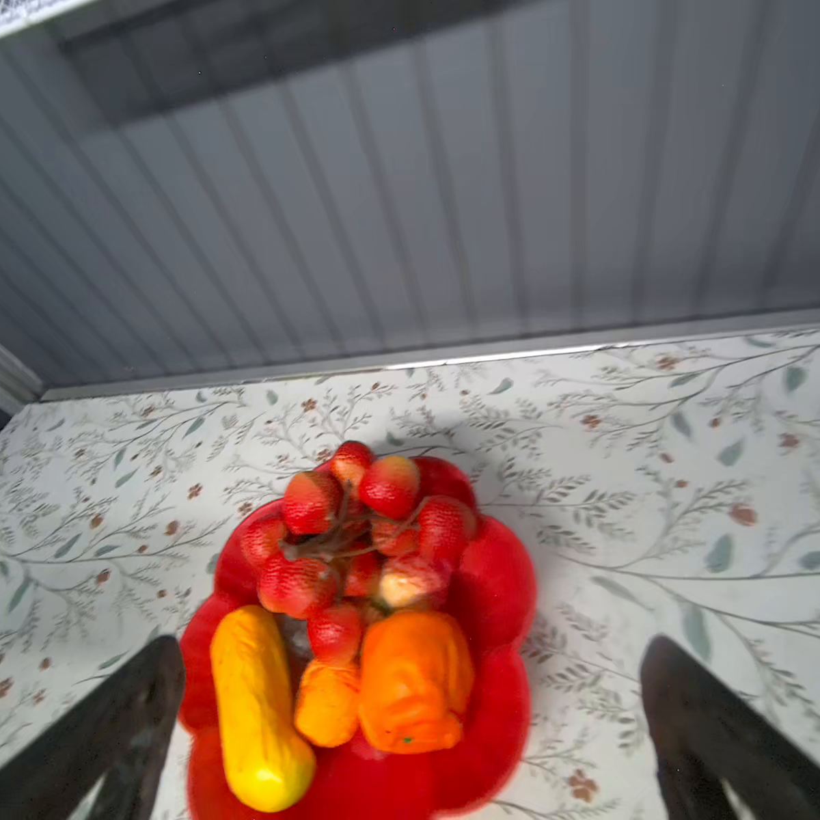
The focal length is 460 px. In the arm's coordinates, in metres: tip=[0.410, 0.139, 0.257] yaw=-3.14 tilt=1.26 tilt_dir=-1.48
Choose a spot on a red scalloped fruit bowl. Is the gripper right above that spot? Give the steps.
Red scalloped fruit bowl: pixel (371, 784)
Spot straight below the gripper: (508, 790)
Error right in the picture ≈ -0.088 m
Error up in the picture ≈ 0.010 m
Picture right, in the arm's axes = (cos(yaw), sin(yaw)) = (cos(-3.14), sin(-3.14)) = (-1.000, -0.002)
Picture up, in the arm's axes = (-sin(yaw), cos(yaw)) = (0.002, -1.000)
Move = error right × picture right + error up × picture up = -0.088 × (-1.000, -0.002) + 0.010 × (0.002, -1.000) = (0.088, -0.010) m
Goal = tip + move = (0.410, 0.139) + (0.088, -0.010) = (0.498, 0.129) m
Distance to move = √(0.088² + (-0.010)²) = 0.089 m
Lined up (within 0.02 m)? 0.089 ≥ 0.02, so no
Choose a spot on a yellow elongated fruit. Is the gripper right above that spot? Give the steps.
Yellow elongated fruit: pixel (266, 753)
Spot straight below the gripper: (508, 790)
Error right in the picture ≈ -0.138 m
Error up in the picture ≈ 0.020 m
Picture right, in the arm's axes = (cos(yaw), sin(yaw)) = (cos(-3.14), sin(-3.14)) = (-1.000, -0.002)
Picture up, in the arm's axes = (-sin(yaw), cos(yaw)) = (0.002, -1.000)
Move = error right × picture right + error up × picture up = -0.138 × (-1.000, -0.002) + 0.020 × (0.002, -1.000) = (0.138, -0.020) m
Goal = tip + move = (0.410, 0.139) + (0.138, -0.020) = (0.548, 0.119) m
Distance to move = √(0.138² + (-0.020)²) = 0.139 m
Lined up (within 0.02 m)? 0.139 ≥ 0.02, so no
